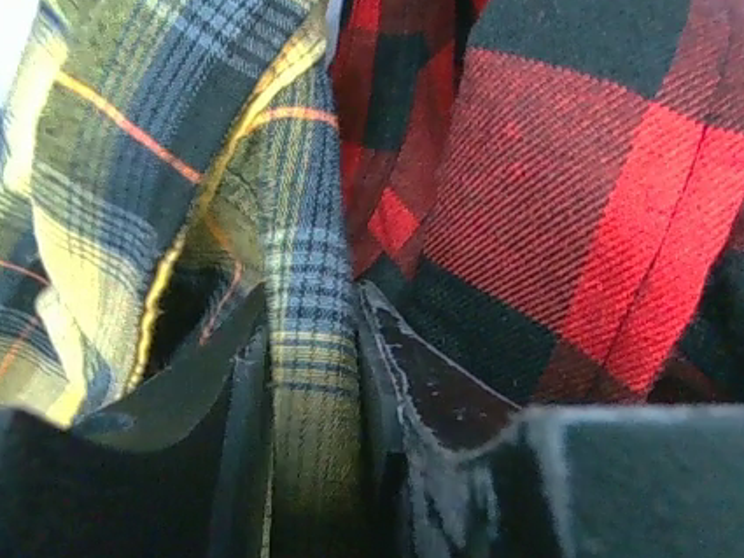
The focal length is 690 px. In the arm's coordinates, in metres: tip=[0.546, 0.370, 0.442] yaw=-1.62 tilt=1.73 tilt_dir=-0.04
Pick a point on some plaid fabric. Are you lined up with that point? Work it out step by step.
Plaid fabric: at (585, 212)
Going straight down, the gripper lands at: (314, 298)
Gap right in the picture ≈ 0.035 m
Gap up in the picture ≈ -0.033 m (measured in the arm's xy plane; from this camera angle, the point appears above the landing spot)
Picture right, in the arm's axes = (cos(yaw), sin(yaw)) = (cos(-1.62), sin(-1.62)) = (-0.049, -0.999)
Picture up, in the arm's axes = (-sin(yaw), cos(yaw)) = (0.999, -0.049)
Move = gap right · picture right + gap up · picture up = 0.035 · (-0.049, -0.999) + (-0.033) · (0.999, -0.049) = (-0.035, -0.033) m
Goal = tip + move = (0.546, 0.370) + (-0.035, -0.033) = (0.511, 0.337) m
Length of the move = √((-0.035)² + (-0.033)²) = 0.048 m
Lined up (within 0.02 m)? 0.048 ≥ 0.02, so no
